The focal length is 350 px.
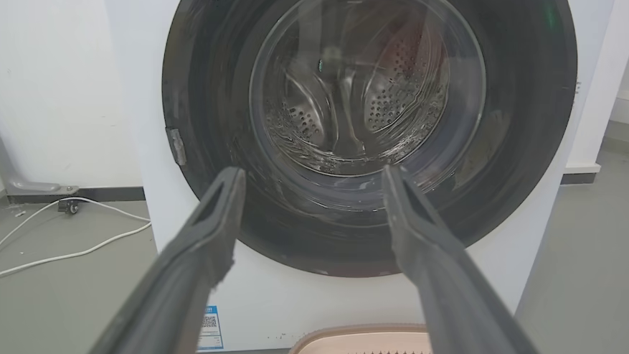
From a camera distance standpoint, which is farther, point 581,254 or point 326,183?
point 581,254

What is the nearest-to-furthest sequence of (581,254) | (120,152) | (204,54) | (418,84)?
(204,54), (418,84), (581,254), (120,152)

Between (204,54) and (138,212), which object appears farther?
(138,212)

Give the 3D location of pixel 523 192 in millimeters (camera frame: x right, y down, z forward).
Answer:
(286, 22, 475)

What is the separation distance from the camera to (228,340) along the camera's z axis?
0.65 m

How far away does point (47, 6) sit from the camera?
896 mm

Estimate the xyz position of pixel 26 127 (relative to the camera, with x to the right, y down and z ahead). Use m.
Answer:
(-0.876, -0.150, 1.053)

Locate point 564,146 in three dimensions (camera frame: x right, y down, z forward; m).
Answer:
(0.361, -0.043, 0.494)

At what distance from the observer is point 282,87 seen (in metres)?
0.47

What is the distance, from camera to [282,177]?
0.52 metres

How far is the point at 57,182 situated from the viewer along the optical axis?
114.9cm

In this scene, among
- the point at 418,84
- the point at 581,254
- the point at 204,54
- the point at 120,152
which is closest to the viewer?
the point at 204,54

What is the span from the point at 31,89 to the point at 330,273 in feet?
3.42

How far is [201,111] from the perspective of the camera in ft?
1.39

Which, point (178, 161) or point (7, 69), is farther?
point (7, 69)

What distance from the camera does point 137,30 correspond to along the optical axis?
0.40 meters

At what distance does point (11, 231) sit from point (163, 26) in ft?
3.42

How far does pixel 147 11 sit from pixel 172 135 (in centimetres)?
14.5

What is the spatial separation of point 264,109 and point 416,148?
24.2 cm

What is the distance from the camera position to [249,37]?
40.8 cm

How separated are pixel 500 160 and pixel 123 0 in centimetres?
50.4

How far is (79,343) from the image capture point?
0.72 meters

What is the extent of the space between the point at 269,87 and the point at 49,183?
106.2cm
